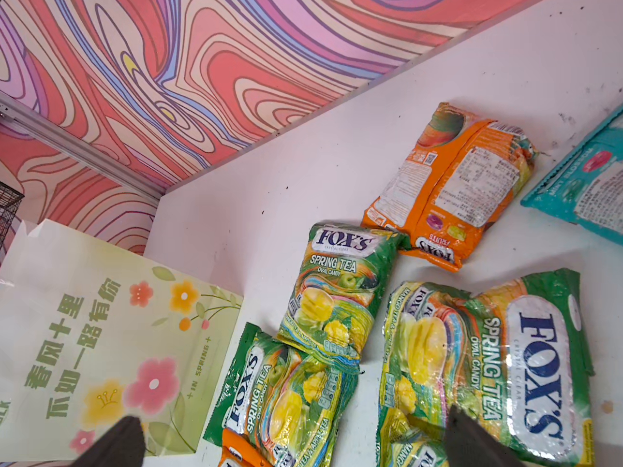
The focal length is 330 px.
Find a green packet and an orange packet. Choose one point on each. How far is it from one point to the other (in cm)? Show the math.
Green packet: pixel (283, 399), depth ≈ 34.4 cm
Orange packet: pixel (467, 169), depth ≈ 29.8 cm
Gap in the image plane ≈ 27.5 cm
Depth gap = 34.4 − 29.8 = 4.6 cm
Straight-line distance = √(gap in the image plane² + depth gap²) = √(27.5² + 4.6²) = 27.9 cm
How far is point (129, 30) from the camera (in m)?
0.514
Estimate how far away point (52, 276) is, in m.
0.297
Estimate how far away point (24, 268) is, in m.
0.283
